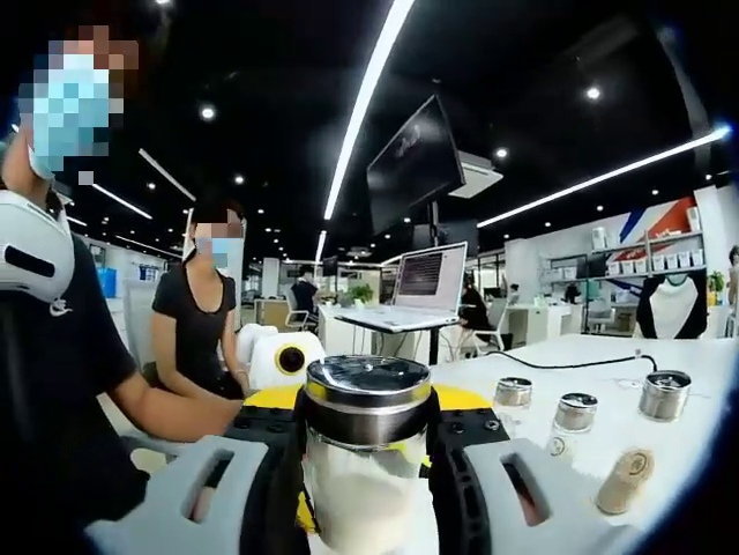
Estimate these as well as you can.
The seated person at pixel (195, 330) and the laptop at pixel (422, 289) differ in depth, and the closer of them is the seated person.
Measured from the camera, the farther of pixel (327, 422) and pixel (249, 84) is pixel (249, 84).
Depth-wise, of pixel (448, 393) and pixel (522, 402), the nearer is pixel (448, 393).
